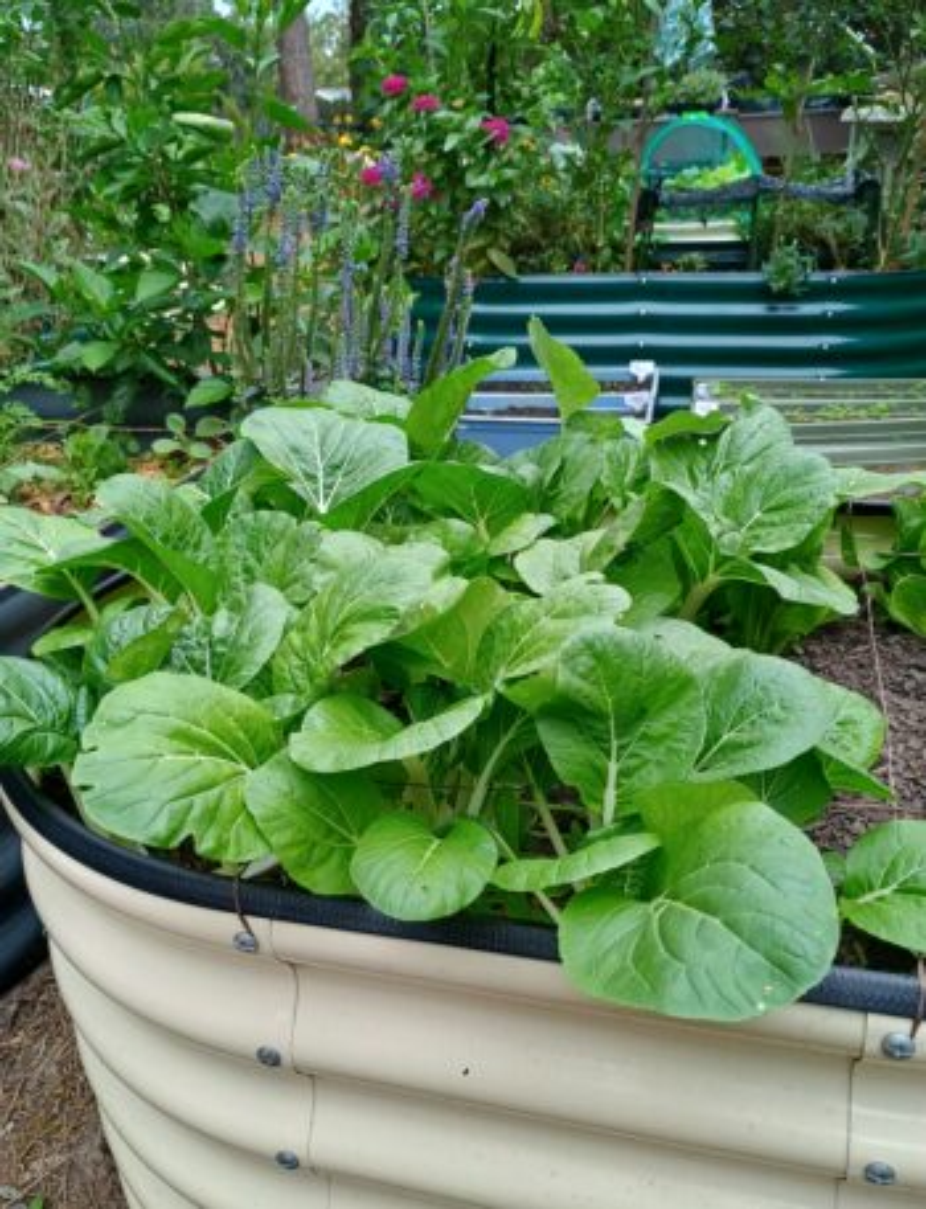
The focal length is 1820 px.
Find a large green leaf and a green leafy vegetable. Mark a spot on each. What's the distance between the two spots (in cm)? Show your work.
Large green leaf: at (710, 921), depth ≈ 128.4 cm
Green leafy vegetable: at (175, 765), depth ≈ 139.7 cm
Difference across the image ≈ 40.7 cm
Depth difference = 139.7 − 128.4 = 11.3 cm
Distance = √(difference across the image² + depth difference²) = √(40.7² + 11.3²) = 42.2 cm
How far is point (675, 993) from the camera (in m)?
1.259
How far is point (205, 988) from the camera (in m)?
1.443
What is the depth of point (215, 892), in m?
1.397
